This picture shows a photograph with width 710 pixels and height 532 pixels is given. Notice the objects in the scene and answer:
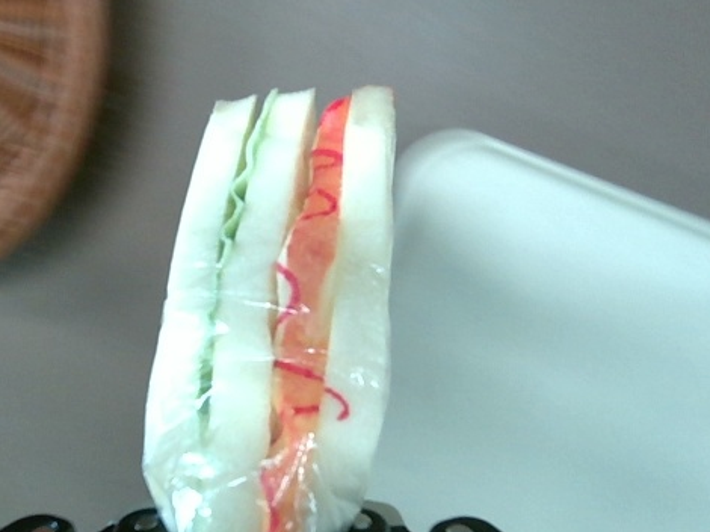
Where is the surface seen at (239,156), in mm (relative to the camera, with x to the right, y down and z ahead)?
(-28, -27, 143)

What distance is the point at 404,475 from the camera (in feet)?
1.138

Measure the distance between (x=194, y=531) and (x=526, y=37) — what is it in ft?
0.879

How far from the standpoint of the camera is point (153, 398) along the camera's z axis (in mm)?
112

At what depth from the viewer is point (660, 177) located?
29.6 cm

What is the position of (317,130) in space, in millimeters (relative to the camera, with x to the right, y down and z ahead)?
(-10, -34, 150)

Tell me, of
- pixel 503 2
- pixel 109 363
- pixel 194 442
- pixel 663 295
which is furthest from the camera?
pixel 109 363

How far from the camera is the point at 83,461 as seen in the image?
37.3 cm

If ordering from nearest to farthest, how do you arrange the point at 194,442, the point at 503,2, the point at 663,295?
the point at 194,442
the point at 503,2
the point at 663,295

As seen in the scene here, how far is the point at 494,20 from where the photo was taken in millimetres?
289

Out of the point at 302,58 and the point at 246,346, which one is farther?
the point at 302,58

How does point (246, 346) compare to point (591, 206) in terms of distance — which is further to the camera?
point (591, 206)

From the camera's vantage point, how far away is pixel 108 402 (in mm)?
360

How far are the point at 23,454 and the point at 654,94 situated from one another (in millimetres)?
430

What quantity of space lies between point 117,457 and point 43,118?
8.44 inches

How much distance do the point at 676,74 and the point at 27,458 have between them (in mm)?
441

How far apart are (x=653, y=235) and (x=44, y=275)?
1.117 feet

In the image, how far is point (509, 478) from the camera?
34.0 cm

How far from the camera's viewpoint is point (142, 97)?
1.022 ft

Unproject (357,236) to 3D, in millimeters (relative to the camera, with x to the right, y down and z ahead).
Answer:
(0, -6, 127)

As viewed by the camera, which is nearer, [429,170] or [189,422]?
[189,422]

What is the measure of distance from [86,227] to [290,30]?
0.161 m

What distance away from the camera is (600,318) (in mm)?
314
